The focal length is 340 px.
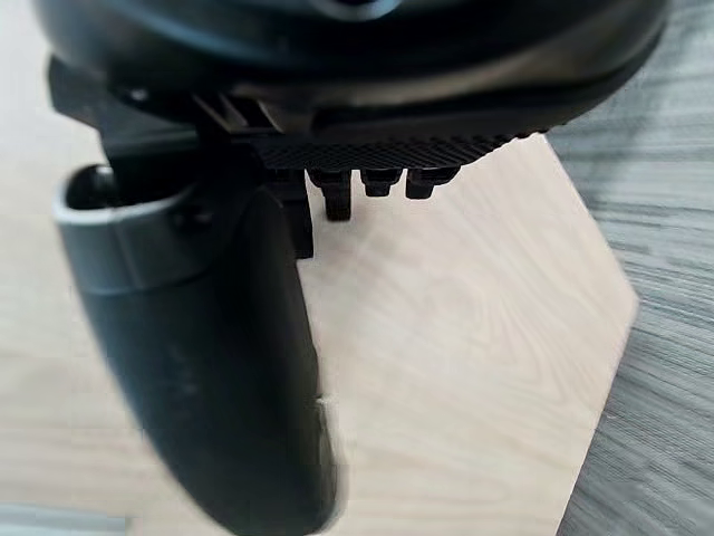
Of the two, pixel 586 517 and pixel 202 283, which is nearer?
pixel 202 283

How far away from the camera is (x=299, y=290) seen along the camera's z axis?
72 millimetres

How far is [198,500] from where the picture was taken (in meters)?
0.072

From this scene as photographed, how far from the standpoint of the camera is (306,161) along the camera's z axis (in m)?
0.075

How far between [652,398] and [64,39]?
0.724m

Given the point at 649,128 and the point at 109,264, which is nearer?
the point at 109,264

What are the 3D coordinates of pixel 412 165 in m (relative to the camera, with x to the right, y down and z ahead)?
(0.013, -0.026, 0.085)

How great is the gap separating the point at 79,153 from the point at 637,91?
105.9cm

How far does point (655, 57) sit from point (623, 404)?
809 mm

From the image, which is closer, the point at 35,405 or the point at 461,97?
the point at 461,97

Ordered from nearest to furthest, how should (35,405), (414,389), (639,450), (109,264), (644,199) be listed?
(109,264)
(35,405)
(414,389)
(639,450)
(644,199)

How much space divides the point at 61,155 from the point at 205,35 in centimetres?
18.9

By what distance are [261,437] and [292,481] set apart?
0.059 ft

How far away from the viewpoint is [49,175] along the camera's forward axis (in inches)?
6.70

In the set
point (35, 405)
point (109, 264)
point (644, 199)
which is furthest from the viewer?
point (644, 199)

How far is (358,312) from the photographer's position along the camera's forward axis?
10.09 inches

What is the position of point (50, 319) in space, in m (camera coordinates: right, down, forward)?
(-0.162, 0.026, 0.175)

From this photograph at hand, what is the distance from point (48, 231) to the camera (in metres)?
0.172

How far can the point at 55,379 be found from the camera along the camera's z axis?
0.584 feet

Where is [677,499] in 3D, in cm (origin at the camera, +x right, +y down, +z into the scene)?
(43.8, 31.8, 45.0)

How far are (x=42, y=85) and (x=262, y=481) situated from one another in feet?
0.696

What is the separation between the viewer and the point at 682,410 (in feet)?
1.610

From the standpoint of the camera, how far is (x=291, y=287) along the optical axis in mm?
67
